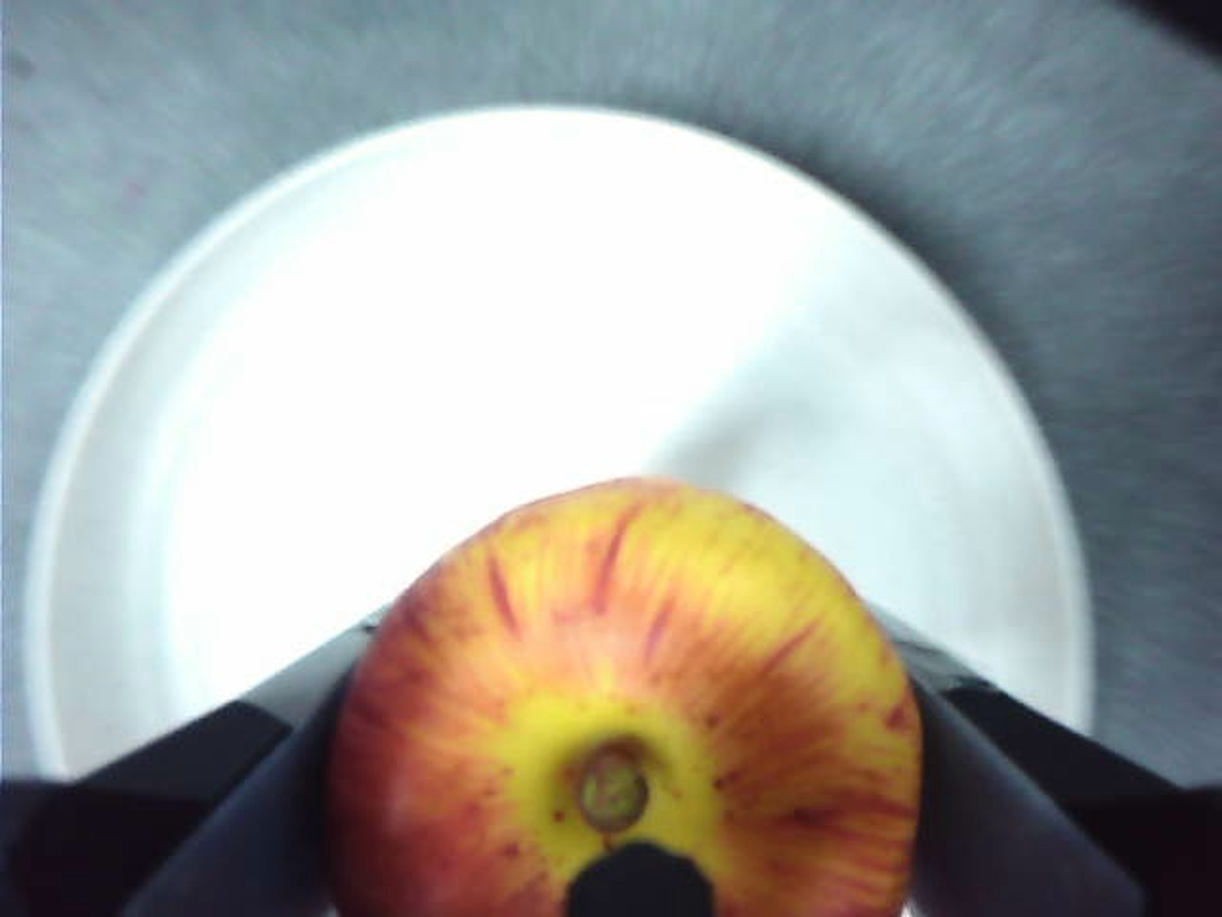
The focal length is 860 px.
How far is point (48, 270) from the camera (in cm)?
20.4
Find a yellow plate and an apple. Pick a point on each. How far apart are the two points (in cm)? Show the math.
Yellow plate: at (384, 383), depth ≈ 18.9 cm
Apple: at (625, 698), depth ≈ 8.2 cm
Offset in the image plane ≈ 6.6 cm
Depth offset = 18.9 - 8.2 = 10.7 cm
Straight-line distance = √(offset in the image plane² + depth offset²) = √(6.6² + 10.7²) = 12.6 cm
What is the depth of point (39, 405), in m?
0.20
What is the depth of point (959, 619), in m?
0.16
